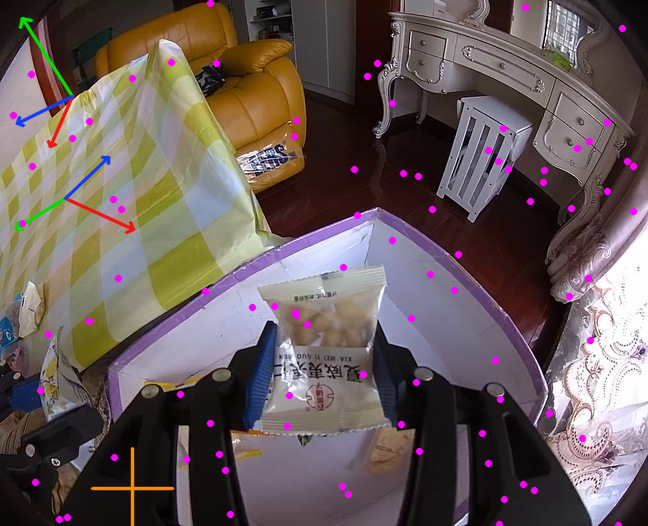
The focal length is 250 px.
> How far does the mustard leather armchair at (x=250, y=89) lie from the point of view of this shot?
75.6 cm
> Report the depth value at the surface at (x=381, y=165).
118.2 cm
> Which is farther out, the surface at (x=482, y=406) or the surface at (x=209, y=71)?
The surface at (x=209, y=71)
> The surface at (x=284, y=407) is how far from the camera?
8.6 cm
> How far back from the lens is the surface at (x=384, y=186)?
109.3 cm
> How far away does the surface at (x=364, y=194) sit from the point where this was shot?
106.1 cm
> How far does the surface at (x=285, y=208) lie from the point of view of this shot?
102.2 cm
